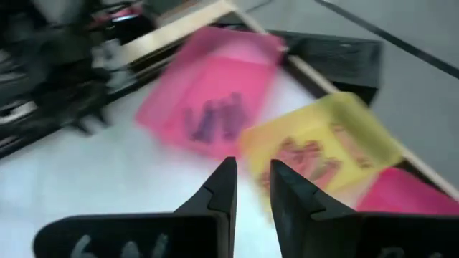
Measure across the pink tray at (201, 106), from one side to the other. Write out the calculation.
Physical size: about 19.0 cm
Edges: (170, 65), (259, 108)
Size in pixels = sqrt((259 - 170)^2 + (108 - 65)^2) = 99 px
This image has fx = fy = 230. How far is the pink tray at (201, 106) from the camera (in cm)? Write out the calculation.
Distance = focal length * physical size / size in pixels = 230 * 19.0 / 99 = 44.1 cm
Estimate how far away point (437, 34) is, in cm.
154.3
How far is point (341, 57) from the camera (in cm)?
81.5
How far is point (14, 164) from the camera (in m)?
0.447
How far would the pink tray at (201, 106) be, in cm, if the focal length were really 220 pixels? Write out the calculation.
Distance = focal length * physical size / size in pixels = 220 * 19.0 / 99 = 42.2 cm
